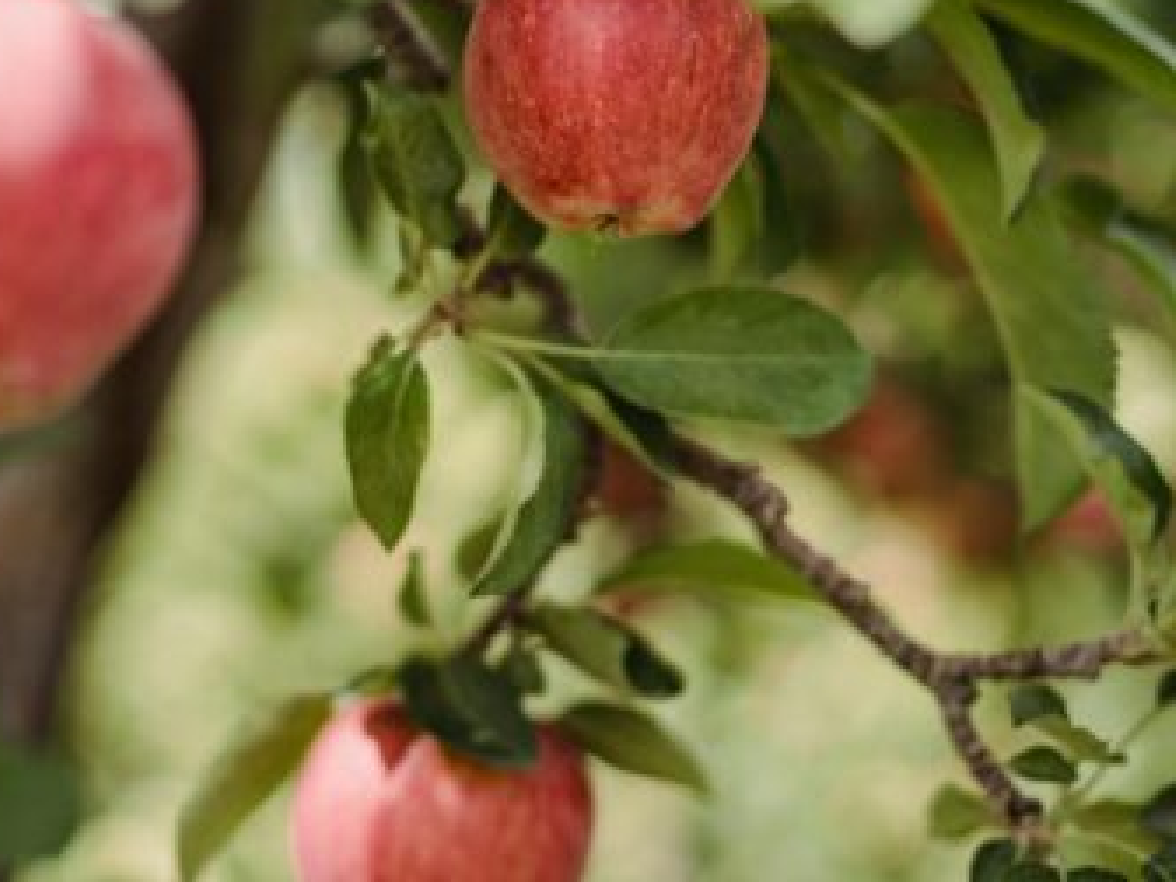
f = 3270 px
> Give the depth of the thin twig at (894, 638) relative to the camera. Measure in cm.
Maybe 63.2 cm.
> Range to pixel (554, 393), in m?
About 0.597 m.
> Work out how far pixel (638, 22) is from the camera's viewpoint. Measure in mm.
542 mm or so.
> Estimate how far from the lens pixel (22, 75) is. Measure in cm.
Approximately 59.8 cm.
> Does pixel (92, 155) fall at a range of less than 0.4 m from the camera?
No
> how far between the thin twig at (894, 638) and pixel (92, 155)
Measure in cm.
Best guess: 17.9 cm.
